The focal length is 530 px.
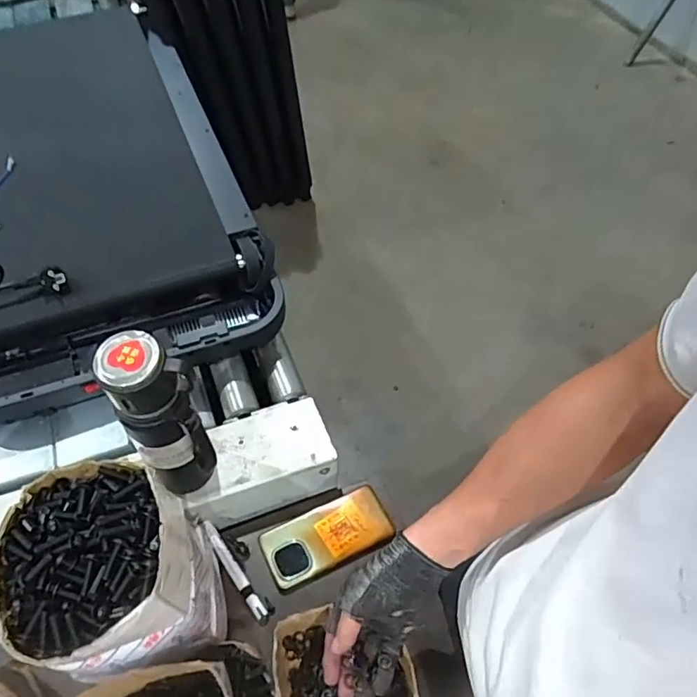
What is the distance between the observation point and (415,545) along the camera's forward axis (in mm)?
486

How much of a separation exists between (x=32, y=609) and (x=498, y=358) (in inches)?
62.68

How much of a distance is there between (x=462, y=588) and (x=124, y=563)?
0.348 m

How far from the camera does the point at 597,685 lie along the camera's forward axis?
313 millimetres

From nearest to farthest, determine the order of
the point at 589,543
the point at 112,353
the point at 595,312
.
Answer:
1. the point at 589,543
2. the point at 112,353
3. the point at 595,312

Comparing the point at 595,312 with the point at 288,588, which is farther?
the point at 595,312

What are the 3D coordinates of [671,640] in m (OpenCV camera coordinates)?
(0.168, 0.154, 0.278)

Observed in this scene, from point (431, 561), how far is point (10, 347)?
0.669 meters

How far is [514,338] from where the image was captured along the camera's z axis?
180.1cm

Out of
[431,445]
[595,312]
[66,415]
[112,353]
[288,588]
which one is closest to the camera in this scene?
[112,353]

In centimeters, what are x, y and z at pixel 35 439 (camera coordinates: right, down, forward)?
(-42.1, 12.3, 67.5)

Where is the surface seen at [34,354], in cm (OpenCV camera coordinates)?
(-44.7, 1.0, 72.8)

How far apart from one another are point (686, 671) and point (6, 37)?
1.506 m

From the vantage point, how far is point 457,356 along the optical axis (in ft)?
5.763

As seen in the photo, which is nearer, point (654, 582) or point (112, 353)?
point (654, 582)

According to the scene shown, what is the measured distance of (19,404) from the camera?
648 mm

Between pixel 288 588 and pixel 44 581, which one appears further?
pixel 288 588

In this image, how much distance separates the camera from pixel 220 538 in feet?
2.139

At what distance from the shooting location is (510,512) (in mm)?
469

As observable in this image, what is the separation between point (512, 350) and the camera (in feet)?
5.895

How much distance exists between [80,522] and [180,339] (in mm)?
306

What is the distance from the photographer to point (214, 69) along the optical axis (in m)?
1.571

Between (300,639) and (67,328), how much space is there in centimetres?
54.3
